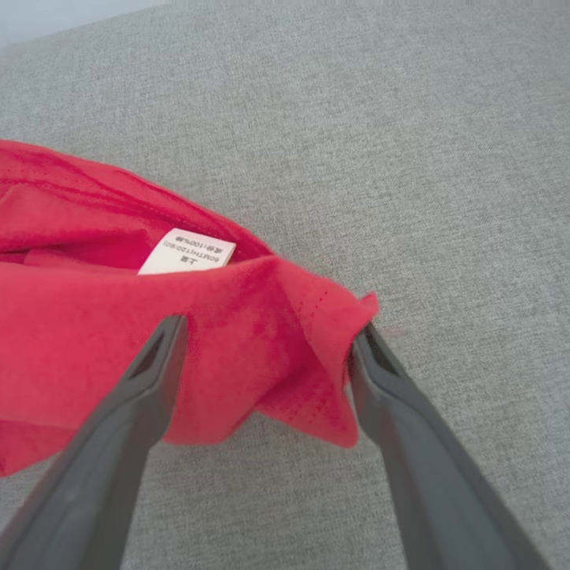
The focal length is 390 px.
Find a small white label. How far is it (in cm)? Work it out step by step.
Location: (187, 252)
Endpoints: (151, 252), (234, 245)
Size in pixels = sqrt((234 - 151)**2 + (252 - 245)**2) = 83 px
Real size ~ 3.1 cm
Depth = focal length * real size / size in pixels = 390 * 3.1 / 83 = 14.6 cm
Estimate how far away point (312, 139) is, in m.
0.180
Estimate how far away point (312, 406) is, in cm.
12.5
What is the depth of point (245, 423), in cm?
13.8
